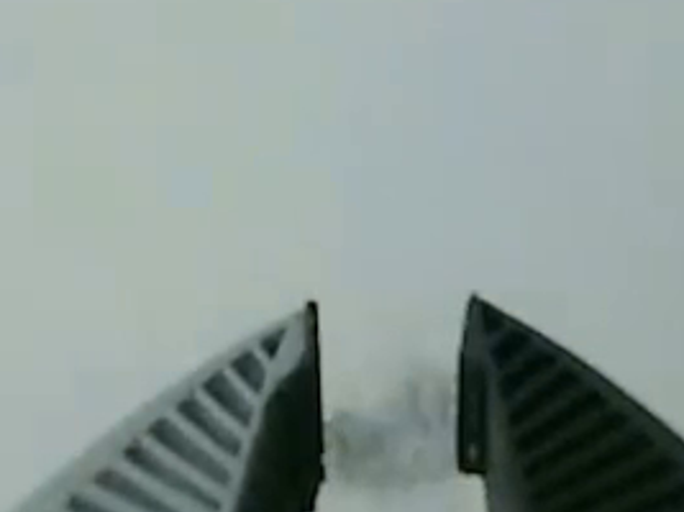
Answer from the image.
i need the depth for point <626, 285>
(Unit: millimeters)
416 mm
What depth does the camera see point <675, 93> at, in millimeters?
390 mm
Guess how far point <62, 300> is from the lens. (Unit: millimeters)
392 mm
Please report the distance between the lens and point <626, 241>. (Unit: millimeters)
410 mm
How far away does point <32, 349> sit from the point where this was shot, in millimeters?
398 mm
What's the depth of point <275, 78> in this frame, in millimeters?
371 mm
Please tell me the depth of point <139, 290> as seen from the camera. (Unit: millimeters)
394 mm
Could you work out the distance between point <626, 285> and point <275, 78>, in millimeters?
149 mm
